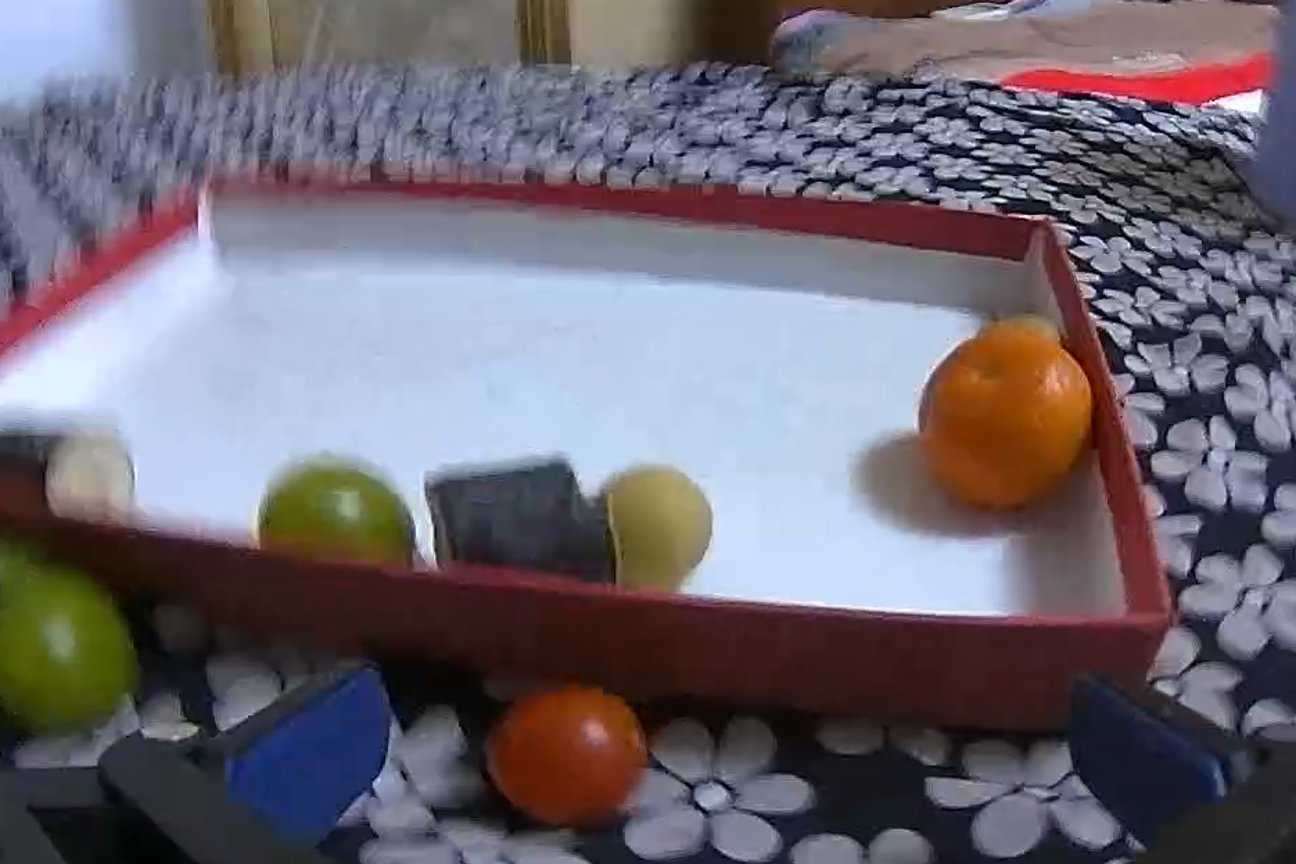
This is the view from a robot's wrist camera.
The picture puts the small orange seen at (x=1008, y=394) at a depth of 239 mm.
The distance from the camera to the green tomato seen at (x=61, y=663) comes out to 171 mm.
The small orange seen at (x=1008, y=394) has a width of 45 mm.
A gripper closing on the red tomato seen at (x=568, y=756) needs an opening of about 26 mm.
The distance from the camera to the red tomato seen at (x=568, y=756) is 167 mm.
